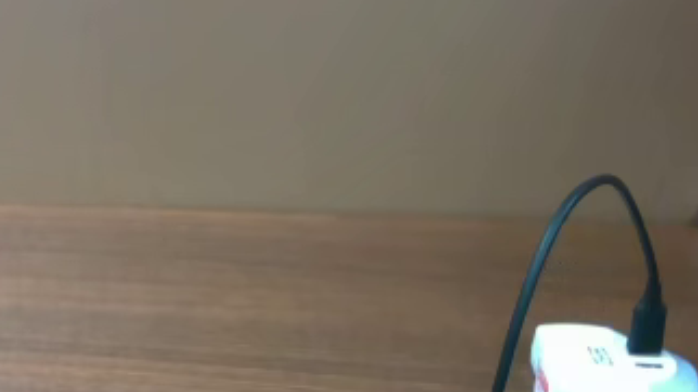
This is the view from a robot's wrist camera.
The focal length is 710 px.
Along the camera's viewing axis, the point at 371,295 is 509 millimeters out.
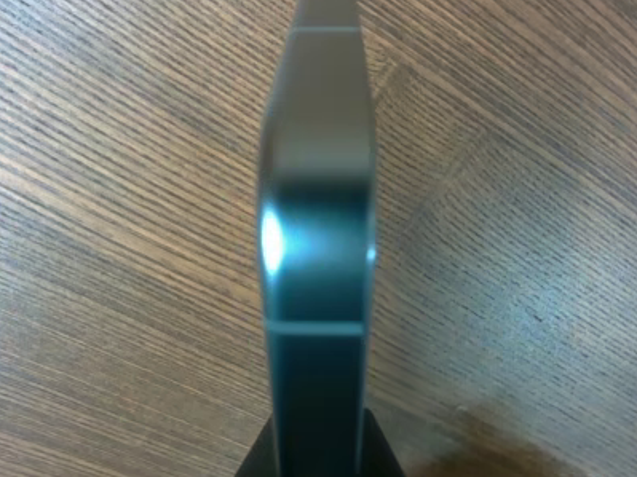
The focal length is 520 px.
Along the camera's viewing axis, the point at 596,310 is 197 millimeters out.
